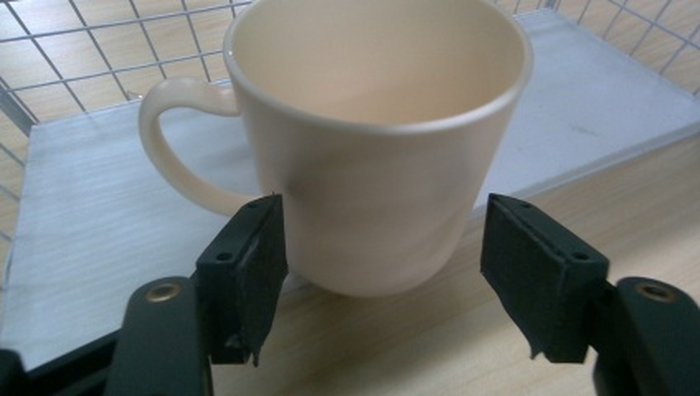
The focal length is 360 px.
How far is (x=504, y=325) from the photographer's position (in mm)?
157

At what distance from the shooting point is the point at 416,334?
154 mm

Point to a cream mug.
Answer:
(372, 141)

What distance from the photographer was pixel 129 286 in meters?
0.148

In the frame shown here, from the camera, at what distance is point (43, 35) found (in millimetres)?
183

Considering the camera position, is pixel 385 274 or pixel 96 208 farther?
pixel 96 208

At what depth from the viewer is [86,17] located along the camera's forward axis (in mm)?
312

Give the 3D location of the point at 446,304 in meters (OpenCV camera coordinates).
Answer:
(0.045, 0.049, 0.162)

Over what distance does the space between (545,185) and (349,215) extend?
0.151 meters

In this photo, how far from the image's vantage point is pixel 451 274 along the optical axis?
0.171 meters

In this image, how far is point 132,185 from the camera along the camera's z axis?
0.182 metres

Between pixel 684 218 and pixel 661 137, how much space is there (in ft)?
0.193

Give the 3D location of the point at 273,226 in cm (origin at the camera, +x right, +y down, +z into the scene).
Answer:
(-1.9, 0.7, 8.9)

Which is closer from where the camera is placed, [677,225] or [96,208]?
[96,208]

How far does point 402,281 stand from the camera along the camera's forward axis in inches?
5.79

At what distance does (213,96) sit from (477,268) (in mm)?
139

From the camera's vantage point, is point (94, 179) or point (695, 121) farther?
point (695, 121)

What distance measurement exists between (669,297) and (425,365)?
0.101 metres
